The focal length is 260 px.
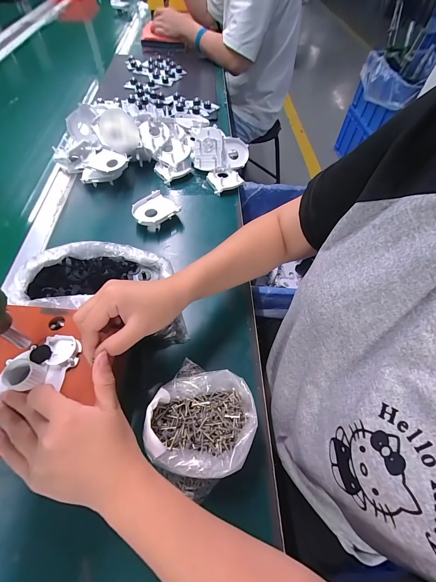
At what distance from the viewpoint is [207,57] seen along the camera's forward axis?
900mm

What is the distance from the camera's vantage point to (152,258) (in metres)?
0.428

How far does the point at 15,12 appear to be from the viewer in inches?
47.62

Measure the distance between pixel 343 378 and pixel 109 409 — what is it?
0.222m

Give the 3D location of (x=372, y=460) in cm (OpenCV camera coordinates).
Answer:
(11.6, 12.8, 19.7)

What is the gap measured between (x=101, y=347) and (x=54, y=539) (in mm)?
194

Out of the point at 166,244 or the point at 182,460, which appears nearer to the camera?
the point at 182,460

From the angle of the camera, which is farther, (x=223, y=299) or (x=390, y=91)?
(x=390, y=91)

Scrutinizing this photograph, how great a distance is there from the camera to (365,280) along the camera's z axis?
0.229 m

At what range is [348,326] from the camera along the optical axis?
9.54 inches

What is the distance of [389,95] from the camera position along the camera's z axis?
1174 mm

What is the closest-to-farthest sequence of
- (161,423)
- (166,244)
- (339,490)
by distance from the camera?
(339,490), (161,423), (166,244)

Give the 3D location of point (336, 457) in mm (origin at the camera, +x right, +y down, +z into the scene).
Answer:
(105, 147, 231)

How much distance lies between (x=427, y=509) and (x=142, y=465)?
0.669 feet

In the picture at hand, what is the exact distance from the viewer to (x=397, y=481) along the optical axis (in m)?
0.181

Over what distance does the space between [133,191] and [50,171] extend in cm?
20.3

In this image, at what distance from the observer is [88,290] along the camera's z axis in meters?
0.391

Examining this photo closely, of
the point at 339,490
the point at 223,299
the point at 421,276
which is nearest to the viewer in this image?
the point at 421,276

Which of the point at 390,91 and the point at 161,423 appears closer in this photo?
the point at 161,423

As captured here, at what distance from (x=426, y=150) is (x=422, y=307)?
120 mm

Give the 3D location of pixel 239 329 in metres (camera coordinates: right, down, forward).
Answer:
(0.032, 0.057, 0.385)

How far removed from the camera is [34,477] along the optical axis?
20.7 cm

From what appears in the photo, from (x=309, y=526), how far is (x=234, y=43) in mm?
1219
